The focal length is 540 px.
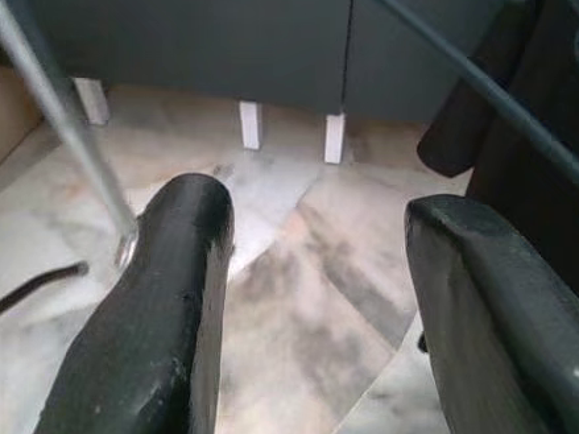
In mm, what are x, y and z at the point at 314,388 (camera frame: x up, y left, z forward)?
(-263, -39, 852)

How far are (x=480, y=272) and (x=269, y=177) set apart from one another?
1086mm

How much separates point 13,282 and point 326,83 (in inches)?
26.13

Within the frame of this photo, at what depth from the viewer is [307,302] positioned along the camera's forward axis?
3.122ft

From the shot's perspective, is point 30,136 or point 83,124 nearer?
point 83,124

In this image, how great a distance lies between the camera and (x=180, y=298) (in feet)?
0.228

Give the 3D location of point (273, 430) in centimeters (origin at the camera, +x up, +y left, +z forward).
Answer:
(-31.1, 2.3, 81.1)

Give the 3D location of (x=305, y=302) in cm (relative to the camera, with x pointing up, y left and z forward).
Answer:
(-14.8, -2.8, 95.2)

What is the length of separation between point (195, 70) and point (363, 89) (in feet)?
1.012

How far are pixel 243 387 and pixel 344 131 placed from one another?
638mm

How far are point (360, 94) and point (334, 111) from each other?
62mm

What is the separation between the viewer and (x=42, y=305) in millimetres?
948

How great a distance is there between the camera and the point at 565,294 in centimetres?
6.9

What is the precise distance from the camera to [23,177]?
116.0 cm

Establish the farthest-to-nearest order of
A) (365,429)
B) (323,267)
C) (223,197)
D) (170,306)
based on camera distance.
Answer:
(323,267) → (365,429) → (223,197) → (170,306)

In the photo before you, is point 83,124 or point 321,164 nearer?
point 83,124

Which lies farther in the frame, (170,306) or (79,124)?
(79,124)

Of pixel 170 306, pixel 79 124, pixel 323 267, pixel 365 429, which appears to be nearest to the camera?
pixel 170 306

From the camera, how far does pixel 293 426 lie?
32.05 inches

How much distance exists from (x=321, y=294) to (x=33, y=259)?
53.9cm

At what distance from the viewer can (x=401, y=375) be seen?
866 mm

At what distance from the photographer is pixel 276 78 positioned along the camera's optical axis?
3.106 feet

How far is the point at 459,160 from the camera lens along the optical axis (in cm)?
56.1
